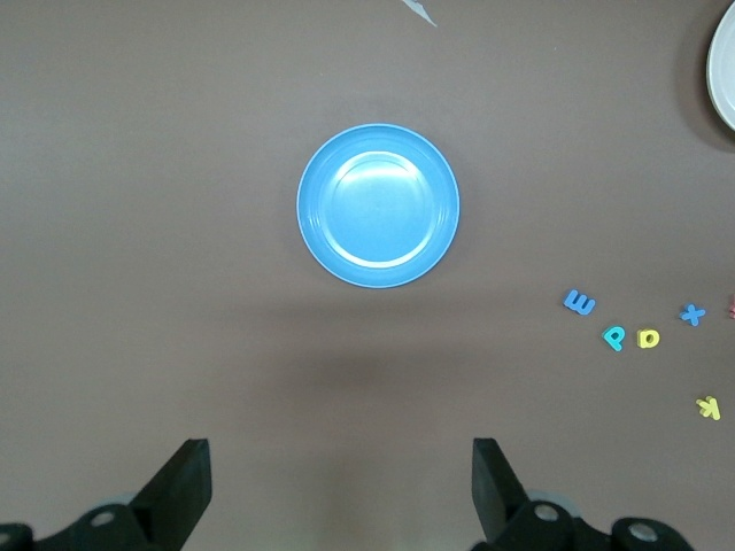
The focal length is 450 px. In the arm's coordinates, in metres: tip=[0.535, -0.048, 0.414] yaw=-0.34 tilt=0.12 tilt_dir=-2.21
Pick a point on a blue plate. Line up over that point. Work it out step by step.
Blue plate: at (379, 194)
Where the gripper would land: (374, 264)
Gap right in the picture: about 0.009 m
Gap up in the picture: about 0.087 m
Picture right, in the arm's axes = (cos(yaw), sin(yaw)) = (cos(-0.34), sin(-0.34)) = (0.943, -0.333)
Picture up, in the arm's axes = (-sin(yaw), cos(yaw)) = (0.333, 0.943)
Move = gap right * picture right + gap up * picture up = 0.009 * (0.943, -0.333) + 0.087 * (0.333, 0.943) = (0.037, 0.079) m
Target = tip + move = (0.535, -0.048) + (0.037, 0.079) = (0.572, 0.031) m
Length of the move = sqrt(0.037^2 + 0.079^2) = 0.087 m
Lined up before moving (within 0.02 m)? 0.087 >= 0.02, so no
